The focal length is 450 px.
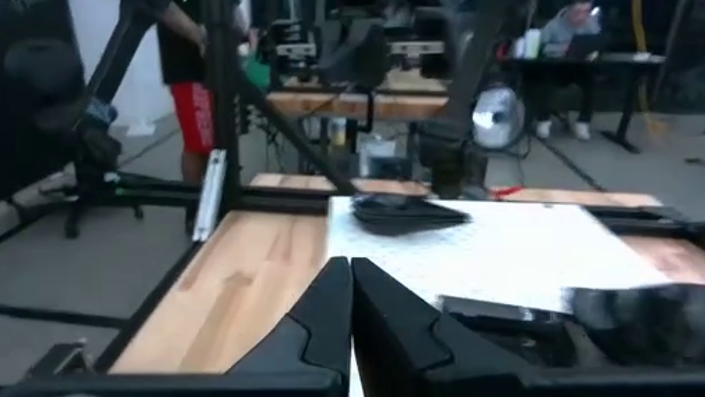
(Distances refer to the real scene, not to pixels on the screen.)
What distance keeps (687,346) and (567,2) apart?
4565 millimetres

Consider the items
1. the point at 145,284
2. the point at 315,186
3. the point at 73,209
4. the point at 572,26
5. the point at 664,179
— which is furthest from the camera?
the point at 572,26

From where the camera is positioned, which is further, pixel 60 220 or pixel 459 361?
pixel 60 220

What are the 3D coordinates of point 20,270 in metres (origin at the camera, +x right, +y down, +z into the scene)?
(-1.515, 0.328, 1.930)

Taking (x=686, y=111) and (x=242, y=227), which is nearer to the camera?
(x=242, y=227)

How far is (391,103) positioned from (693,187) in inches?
106.03

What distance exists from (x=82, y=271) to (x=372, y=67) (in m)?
2.04

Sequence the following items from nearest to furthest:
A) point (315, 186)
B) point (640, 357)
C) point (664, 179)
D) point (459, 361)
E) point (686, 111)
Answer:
1. point (459, 361)
2. point (640, 357)
3. point (315, 186)
4. point (664, 179)
5. point (686, 111)

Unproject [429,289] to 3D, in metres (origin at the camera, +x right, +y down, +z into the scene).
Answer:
(0.048, 0.058, 0.289)

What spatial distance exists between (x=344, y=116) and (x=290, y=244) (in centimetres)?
105.8

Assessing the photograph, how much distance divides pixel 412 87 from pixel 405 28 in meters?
1.40

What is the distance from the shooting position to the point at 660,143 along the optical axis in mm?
4110

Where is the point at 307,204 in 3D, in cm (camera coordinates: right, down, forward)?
(-7.6, 0.9, 74.9)

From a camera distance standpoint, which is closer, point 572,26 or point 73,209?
point 73,209

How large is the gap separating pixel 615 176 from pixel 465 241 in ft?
11.45

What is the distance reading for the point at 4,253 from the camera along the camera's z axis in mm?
2059

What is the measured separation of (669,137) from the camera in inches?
167.39

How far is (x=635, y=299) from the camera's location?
0.23 m

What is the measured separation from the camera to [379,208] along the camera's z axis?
1.187ft

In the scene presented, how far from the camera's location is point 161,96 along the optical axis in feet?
12.85

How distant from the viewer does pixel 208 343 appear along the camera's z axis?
1.466 ft

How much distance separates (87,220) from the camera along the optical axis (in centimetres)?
242.6

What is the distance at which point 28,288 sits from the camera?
5.951ft
